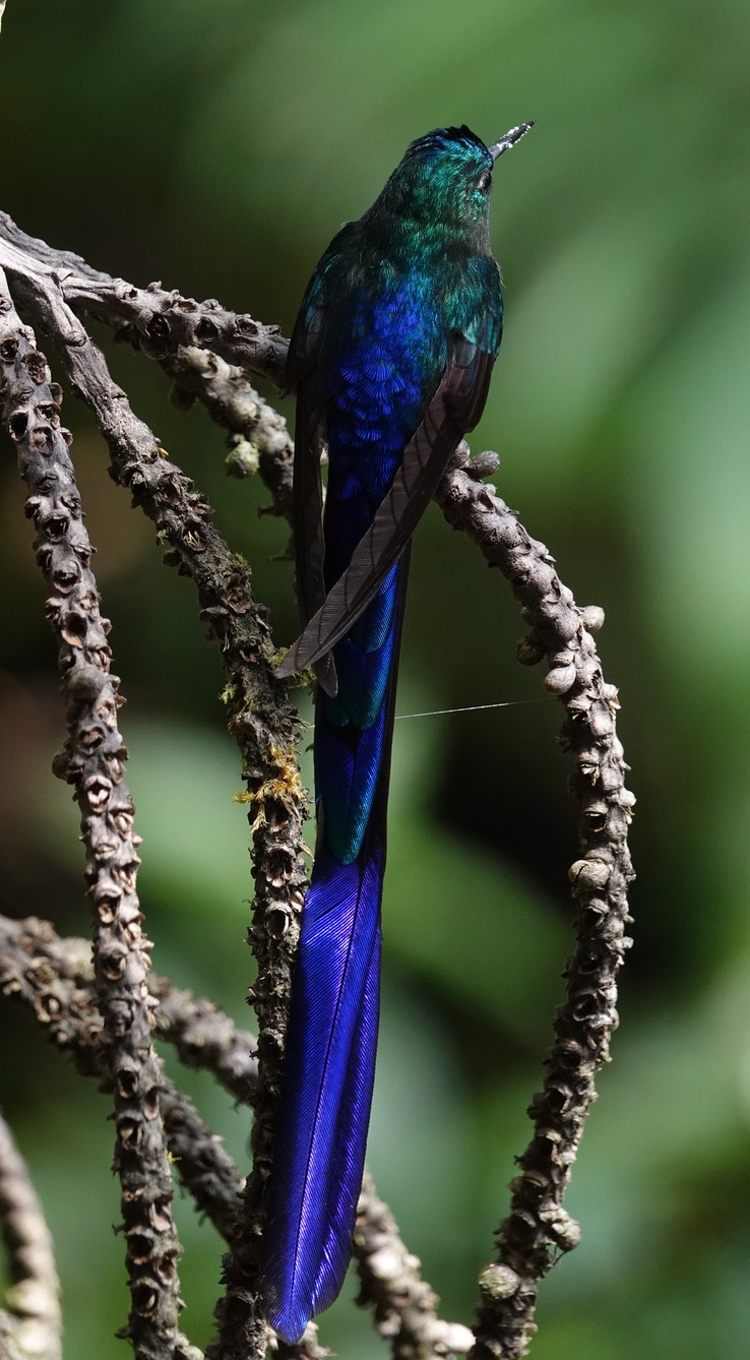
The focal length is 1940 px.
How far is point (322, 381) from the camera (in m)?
0.268
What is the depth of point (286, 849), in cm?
22.8
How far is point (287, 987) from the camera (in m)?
0.232
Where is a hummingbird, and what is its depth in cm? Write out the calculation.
Position in the image: (350, 596)
Edges: (293, 1339), (423, 139)
Size in pixels = √((423 - 293)² + (1339 - 139)²) = 1207 px
Physical size ≈ 16.0 cm
Depth = focal length · physical size / size in pixels = 1940 · 16.0 / 1207 = 25.7 cm
